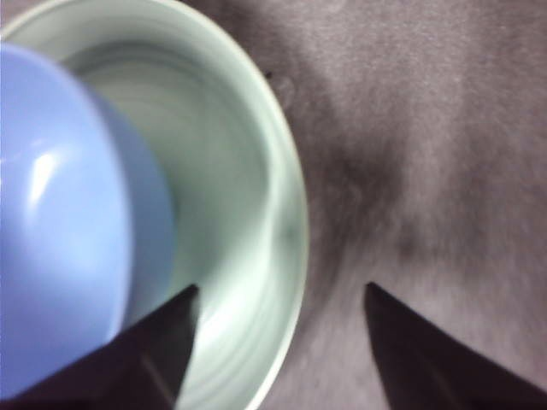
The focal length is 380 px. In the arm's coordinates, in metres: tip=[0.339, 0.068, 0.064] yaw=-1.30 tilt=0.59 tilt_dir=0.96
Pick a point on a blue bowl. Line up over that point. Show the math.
Blue bowl: pixel (88, 234)
Where the gripper would land: (294, 291)
Error right in the image ≈ -0.103 m
Error up in the image ≈ 0.018 m
Image right, in the arm's axes = (cos(yaw), sin(yaw)) = (cos(-1.30), sin(-1.30)) = (0.267, -0.964)
Image up, in the arm's axes = (-sin(yaw), cos(yaw)) = (0.964, 0.267)
Move = error right × image right + error up × image up = -0.103 × (0.267, -0.964) + 0.018 × (0.964, 0.267) = (-0.010, 0.104) m
New position = tip + move = (0.339, 0.068) + (-0.010, 0.104) = (0.329, 0.172) m
Length of the move = √((-0.010)² + 0.104²) = 0.104 m
Already lined up (within 0.02 m)? 0.104 ≥ 0.02, so no
